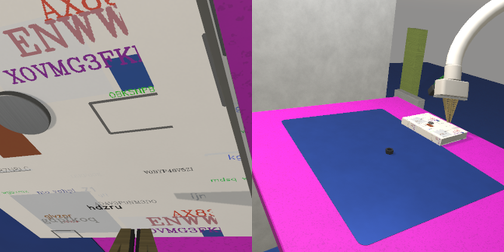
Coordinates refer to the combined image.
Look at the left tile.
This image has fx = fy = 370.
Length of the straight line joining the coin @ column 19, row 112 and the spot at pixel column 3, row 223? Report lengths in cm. About 17.5 centimeters
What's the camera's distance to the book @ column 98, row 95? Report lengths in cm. About 10.9 centimeters
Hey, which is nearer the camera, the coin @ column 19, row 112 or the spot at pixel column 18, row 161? The coin @ column 19, row 112
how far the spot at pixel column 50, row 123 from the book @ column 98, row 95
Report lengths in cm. About 2.3 centimeters
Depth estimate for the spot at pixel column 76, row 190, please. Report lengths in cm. About 16.1 centimeters
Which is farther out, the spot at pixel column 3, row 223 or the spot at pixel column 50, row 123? The spot at pixel column 3, row 223
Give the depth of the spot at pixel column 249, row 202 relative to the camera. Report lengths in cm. About 14.5 centimeters
